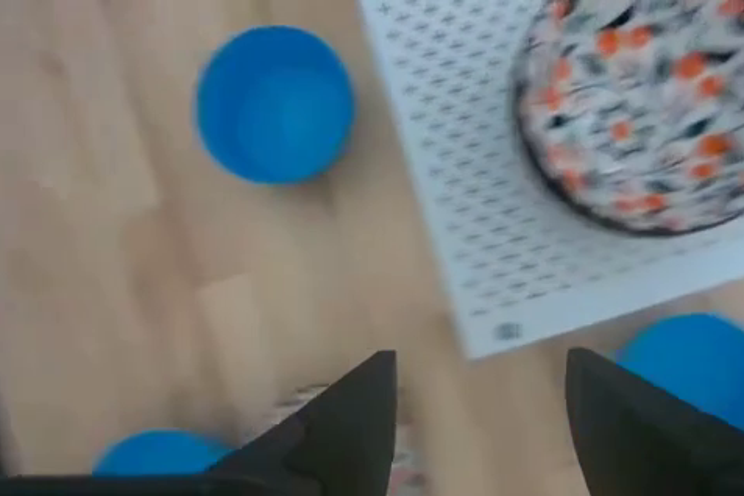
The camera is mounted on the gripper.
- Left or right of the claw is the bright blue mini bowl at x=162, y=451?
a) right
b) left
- b)
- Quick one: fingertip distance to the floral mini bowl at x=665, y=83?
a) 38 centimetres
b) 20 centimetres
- b)
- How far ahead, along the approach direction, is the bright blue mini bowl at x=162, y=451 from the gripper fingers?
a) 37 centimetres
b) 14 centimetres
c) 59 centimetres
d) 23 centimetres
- d)
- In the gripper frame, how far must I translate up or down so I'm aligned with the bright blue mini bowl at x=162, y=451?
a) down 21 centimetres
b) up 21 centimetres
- a)
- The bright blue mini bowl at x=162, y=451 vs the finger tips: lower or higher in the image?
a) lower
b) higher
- a)
